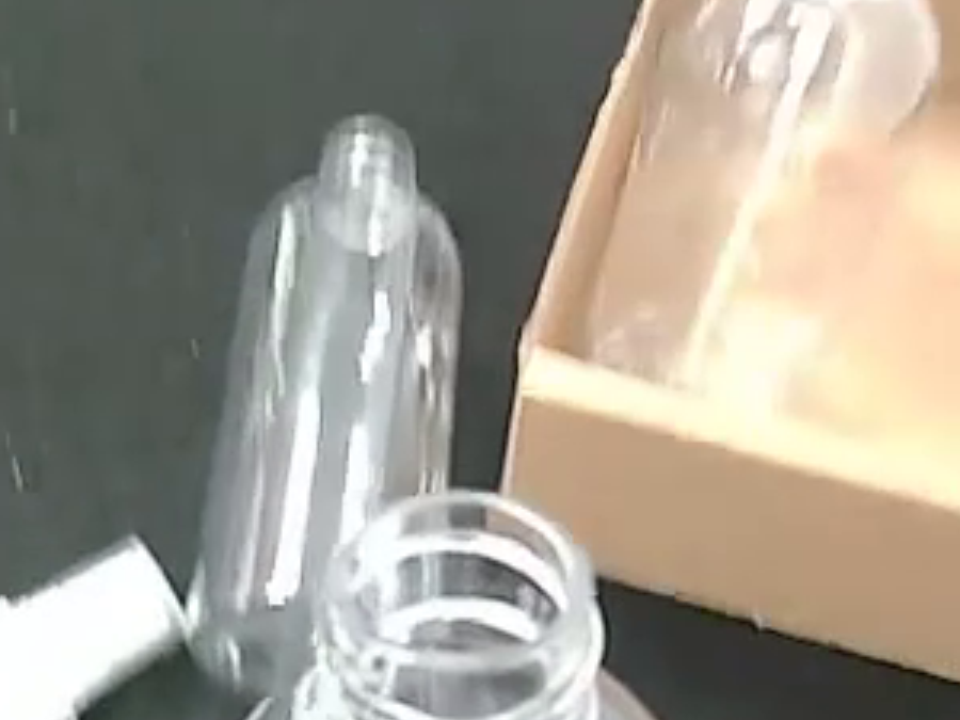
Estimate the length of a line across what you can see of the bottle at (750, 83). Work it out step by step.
Actual span ≈ 3.9 cm
Endpoints: (659, 53), (893, 131)
Span in pixels = √((893 - 659)² + (131 - 53)²) = 247 px
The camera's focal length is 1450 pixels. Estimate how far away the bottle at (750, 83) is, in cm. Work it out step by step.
Depth = focal length × actual span / span in pixels = 1450 × 3.9 / 247 = 22.9 cm
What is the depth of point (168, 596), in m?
0.261
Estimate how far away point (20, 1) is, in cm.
34.8
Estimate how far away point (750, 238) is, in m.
0.237
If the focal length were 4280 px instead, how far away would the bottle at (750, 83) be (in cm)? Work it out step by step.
Depth = focal length × actual span / span in pixels = 4280 × 3.9 / 247 = 67.6 cm
